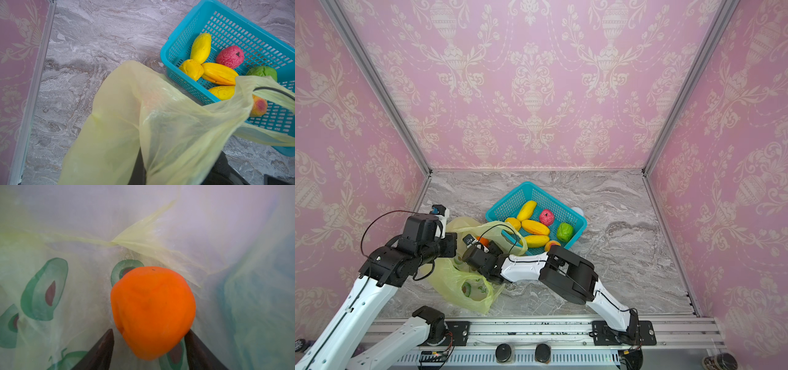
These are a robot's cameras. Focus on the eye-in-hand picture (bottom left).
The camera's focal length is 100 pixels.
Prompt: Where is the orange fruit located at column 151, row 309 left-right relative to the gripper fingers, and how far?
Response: 0.3cm right

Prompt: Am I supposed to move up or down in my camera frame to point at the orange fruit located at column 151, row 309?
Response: Up

